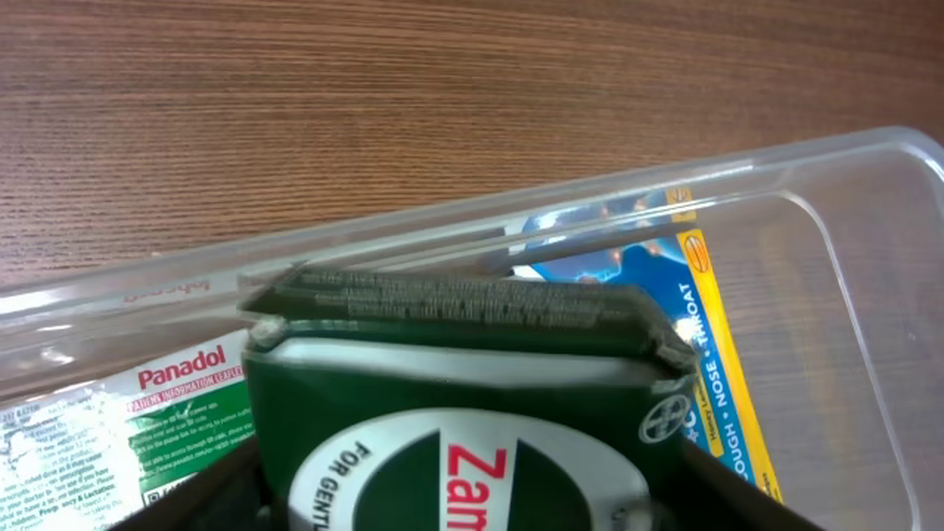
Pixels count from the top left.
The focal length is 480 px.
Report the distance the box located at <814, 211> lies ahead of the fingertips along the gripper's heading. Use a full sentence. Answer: Depth-wise, along the approach, the box located at <814, 211> lies in front of the fingers by 16.0 centimetres.
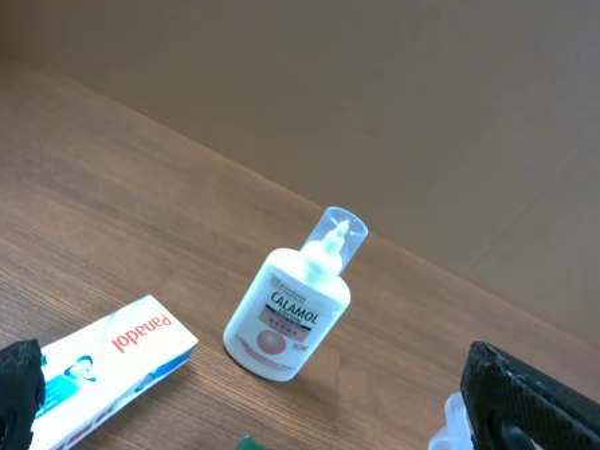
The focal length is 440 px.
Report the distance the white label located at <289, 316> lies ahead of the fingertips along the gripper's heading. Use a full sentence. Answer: Depth-wise, along the approach, the white label located at <289, 316> lies in front of the fingers by 15.9 centimetres.
